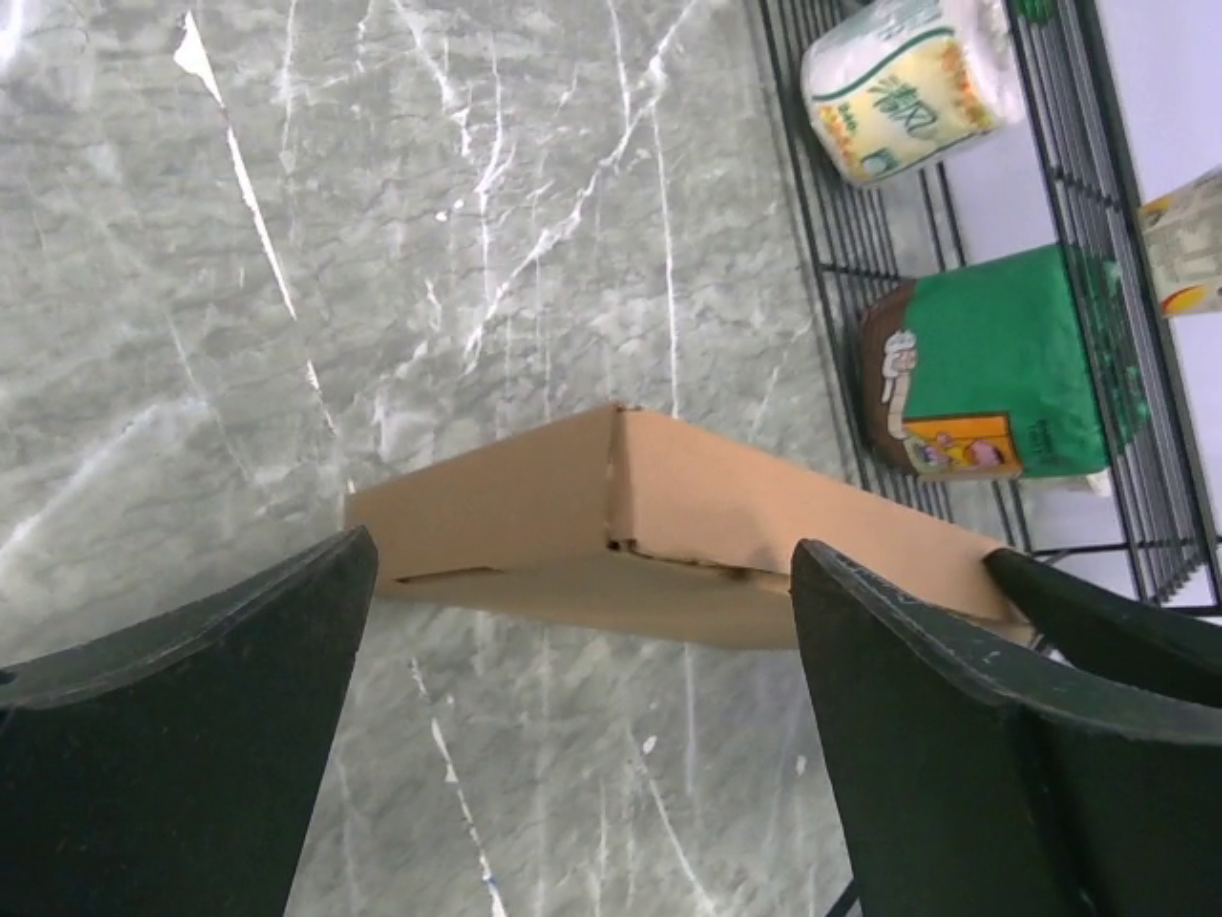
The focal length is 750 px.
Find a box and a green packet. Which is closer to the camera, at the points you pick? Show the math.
Box: at (617, 516), depth ≈ 14.1 cm
Green packet: at (978, 390), depth ≈ 38.8 cm
Comparison: 14.1 < 38.8
Answer: box
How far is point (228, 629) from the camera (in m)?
0.094
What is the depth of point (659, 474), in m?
0.147
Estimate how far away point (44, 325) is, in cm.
19.5
